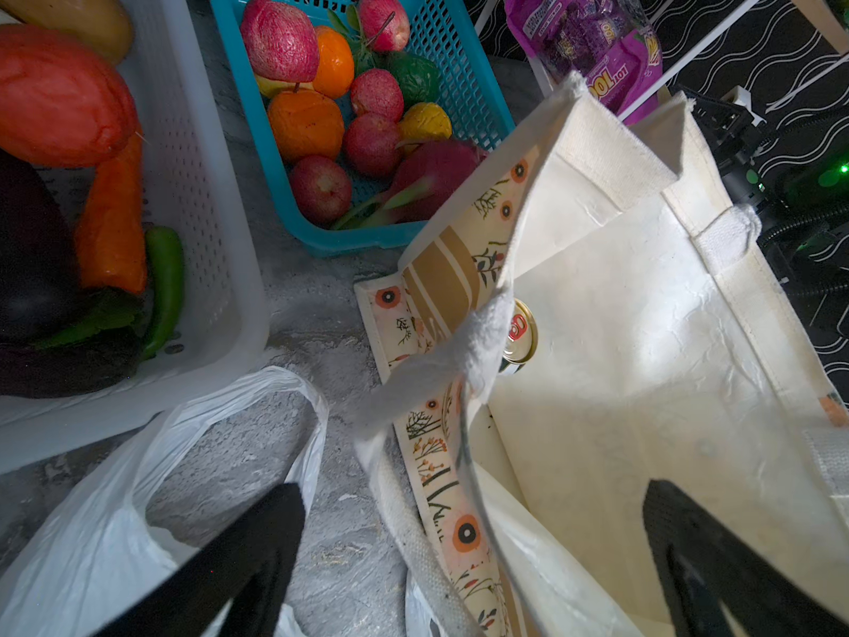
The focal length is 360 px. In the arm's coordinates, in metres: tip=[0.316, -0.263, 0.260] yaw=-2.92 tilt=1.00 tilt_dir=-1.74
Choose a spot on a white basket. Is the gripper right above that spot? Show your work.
White basket: at (207, 222)
Where the gripper would land: (315, 486)
Offset right in the image ≈ -0.104 m
Offset up in the image ≈ 0.151 m
Image right, in the arm's axes = (cos(yaw), sin(yaw)) = (cos(-2.92), sin(-2.92)) = (-0.976, -0.220)
Image up, in the arm's axes = (-sin(yaw), cos(yaw)) = (0.220, -0.976)
Move = offset right × image right + offset up × image up = -0.104 × (-0.976, -0.220) + 0.151 × (0.220, -0.976) = (0.135, -0.124) m
Goal = tip + move = (0.316, -0.263) + (0.135, -0.124) = (0.451, -0.387) m
Distance to move = √(0.135² + (-0.124)²) = 0.183 m
Lined up (within 0.02 m)? 0.183 ≥ 0.02, so no
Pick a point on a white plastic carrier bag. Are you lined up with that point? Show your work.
White plastic carrier bag: at (85, 526)
Where the gripper would land: (315, 486)
Offset right in the image ≈ -0.107 m
Offset up in the image ≈ -0.011 m
Image right, in the arm's axes = (cos(yaw), sin(yaw)) = (cos(-2.92), sin(-2.92)) = (-0.976, -0.220)
Image up, in the arm's axes = (-sin(yaw), cos(yaw)) = (0.220, -0.976)
Move = offset right × image right + offset up × image up = -0.107 × (-0.976, -0.220) + (-0.011) × (0.220, -0.976) = (0.102, 0.034) m
Goal = tip + move = (0.316, -0.263) + (0.102, 0.034) = (0.418, -0.229) m
Distance to move = √(0.102² + 0.034²) = 0.108 m
Lined up (within 0.02 m)? 0.108 ≥ 0.02, so no
